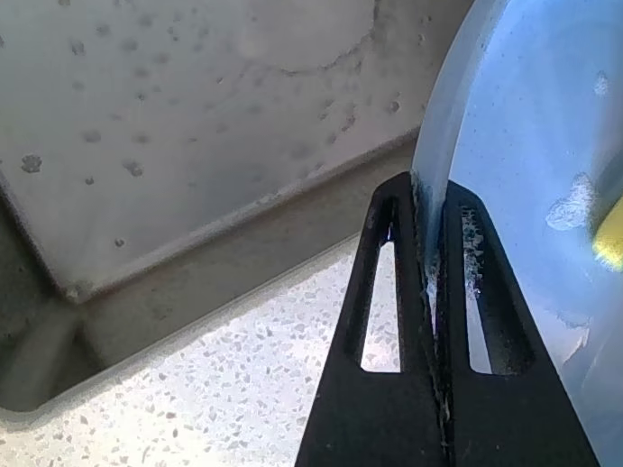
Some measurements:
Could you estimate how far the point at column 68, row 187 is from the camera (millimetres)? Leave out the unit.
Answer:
457
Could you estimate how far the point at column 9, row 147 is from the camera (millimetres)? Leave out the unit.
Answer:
444
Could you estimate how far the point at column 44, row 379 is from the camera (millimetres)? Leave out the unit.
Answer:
290
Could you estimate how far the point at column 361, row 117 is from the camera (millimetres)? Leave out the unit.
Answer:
528
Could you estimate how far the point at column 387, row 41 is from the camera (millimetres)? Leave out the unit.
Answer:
538
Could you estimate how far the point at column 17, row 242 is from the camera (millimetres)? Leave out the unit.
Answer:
433
